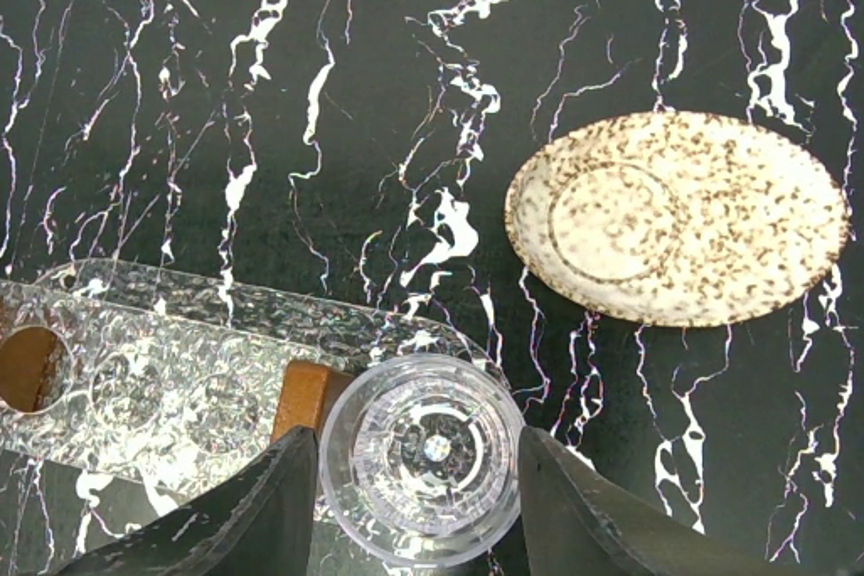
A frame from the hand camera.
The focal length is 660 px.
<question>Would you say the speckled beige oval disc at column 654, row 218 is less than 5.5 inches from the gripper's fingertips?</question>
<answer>No</answer>
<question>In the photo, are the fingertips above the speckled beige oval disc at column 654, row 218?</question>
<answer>No</answer>
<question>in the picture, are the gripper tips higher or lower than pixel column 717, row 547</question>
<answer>Higher</answer>
